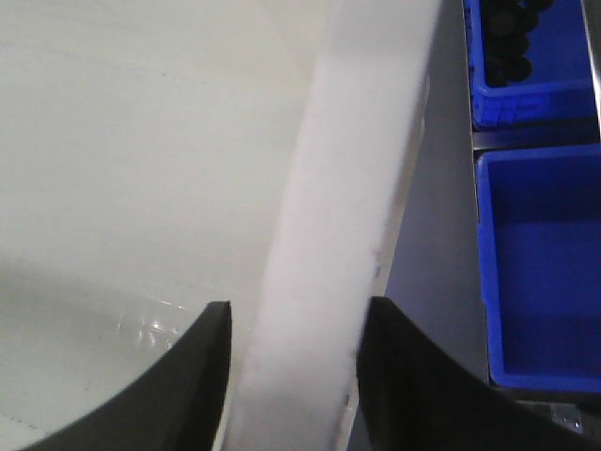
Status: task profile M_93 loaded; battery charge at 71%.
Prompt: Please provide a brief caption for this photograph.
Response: Gripper view of a pale surface beside blue bins

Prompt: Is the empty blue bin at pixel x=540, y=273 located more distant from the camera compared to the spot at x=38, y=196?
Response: Yes

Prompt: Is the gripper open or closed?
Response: Open, with its fingers apart

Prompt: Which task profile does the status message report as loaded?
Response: M_93

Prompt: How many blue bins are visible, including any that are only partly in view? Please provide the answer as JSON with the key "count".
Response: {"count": 2}

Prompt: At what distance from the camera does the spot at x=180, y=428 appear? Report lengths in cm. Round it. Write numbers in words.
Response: Seven centimetres

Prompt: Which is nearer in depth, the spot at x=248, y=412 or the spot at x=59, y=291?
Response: The spot at x=248, y=412

